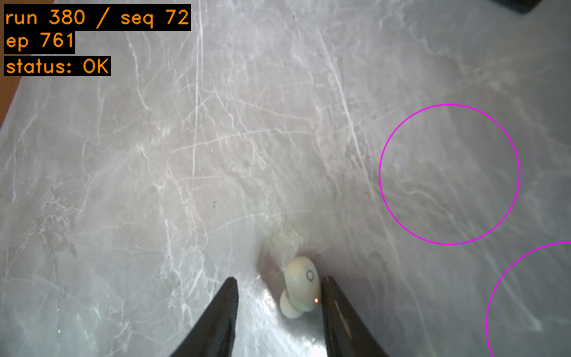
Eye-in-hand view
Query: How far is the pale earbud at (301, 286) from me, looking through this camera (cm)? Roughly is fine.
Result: 9 centimetres
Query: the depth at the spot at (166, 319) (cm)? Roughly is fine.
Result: 13 centimetres
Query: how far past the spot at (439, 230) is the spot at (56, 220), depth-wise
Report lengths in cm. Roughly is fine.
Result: 10 centimetres
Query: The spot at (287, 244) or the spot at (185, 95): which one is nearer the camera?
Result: the spot at (287, 244)
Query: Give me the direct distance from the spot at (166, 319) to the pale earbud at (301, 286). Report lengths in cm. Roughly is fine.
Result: 10 centimetres
